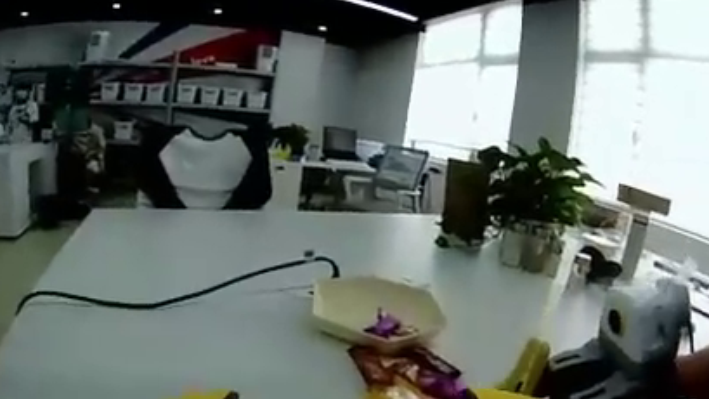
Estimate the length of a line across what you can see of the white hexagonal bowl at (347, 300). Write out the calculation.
Physical size ≈ 20.1 cm
Edges: (314, 298), (440, 329)
Size in the image = sqrt((440 - 314)^2 + (329 - 298)^2) = 130 px
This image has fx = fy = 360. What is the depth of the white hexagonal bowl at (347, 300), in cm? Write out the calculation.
Distance = focal length * physical size / size in the image = 360 * 20.1 / 130 = 55.7 cm
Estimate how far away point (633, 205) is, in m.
1.402
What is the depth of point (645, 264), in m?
1.171
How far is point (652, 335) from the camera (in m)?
0.209
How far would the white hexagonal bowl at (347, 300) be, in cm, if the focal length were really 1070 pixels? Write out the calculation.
Distance = focal length * physical size / size in the image = 1070 * 20.1 / 130 = 165.4 cm
